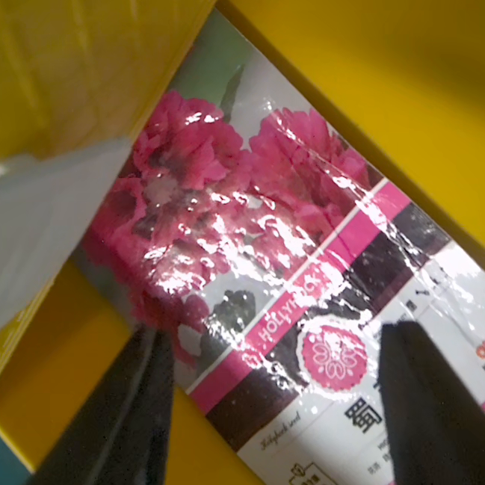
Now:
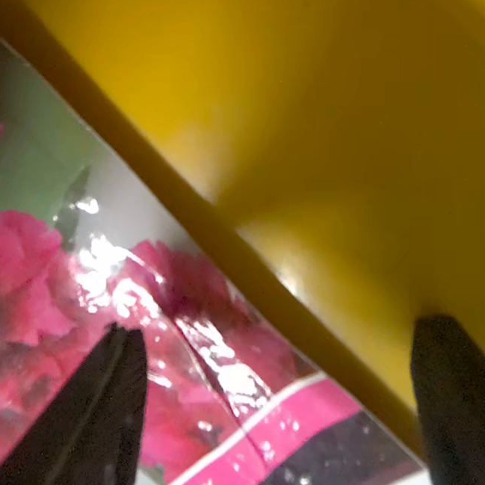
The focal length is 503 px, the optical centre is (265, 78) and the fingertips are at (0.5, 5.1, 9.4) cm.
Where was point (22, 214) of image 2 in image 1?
[200, 100]
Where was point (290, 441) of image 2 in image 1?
[365, 237]
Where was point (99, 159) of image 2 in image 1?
[251, 61]
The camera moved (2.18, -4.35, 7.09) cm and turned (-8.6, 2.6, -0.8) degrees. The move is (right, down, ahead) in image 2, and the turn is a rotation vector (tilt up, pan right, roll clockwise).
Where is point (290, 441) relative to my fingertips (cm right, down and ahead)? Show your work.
Match in image 1: (365, 237)
Lens distortion: small
Without the rotation = (365, 237) rotated by (8.6, -2.6, 0.8) degrees = (337, 157)
Parallax in y = 157 − 441 = -284 px
Pixels from centre = 157 − 78 = 79 px
Depth = (focal length × move down − pixels from centre × move ahead) / parallax = (503 × (-4.35) − 79 × 7.09) / (-284) = (-2188.05 − 560.11) / (-284) = -2748.16 / (-284) = 9.7 cm
Right of the camera ≈ 0.5 cm
Down from the camera ≈ 6.5 cm
Offset = (right, down, depth) − fingertips = (0.5, 6.5, 9.7) − (0.5, 5.1, 9.4) = (0.0, 1.4, 0.3) cm
Between the fingers? maybe
